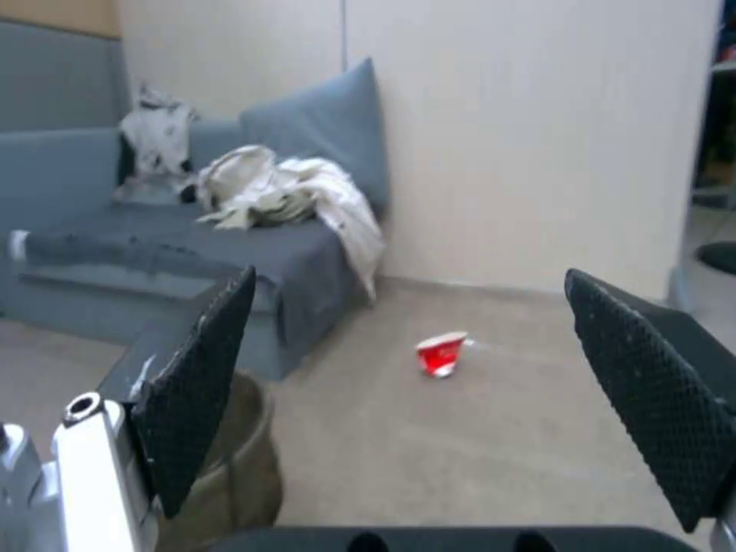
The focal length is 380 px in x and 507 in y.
measured depth of the can at (244, 459): 0.5 metres
camera depth of the red cup at (441, 354): 1.1 metres
the surface at (593, 244) z-depth: 1.4 metres
the surface at (471, 47) depth: 1.4 metres
distance from camera to the surface at (500, 394): 1.0 metres
camera proximity the surface at (388, 338) vs the surface at (515, 457): the surface at (515, 457)
camera range to the surface at (583, 249): 1.4 metres
camera-to-surface at (440, 266) distance: 1.6 metres
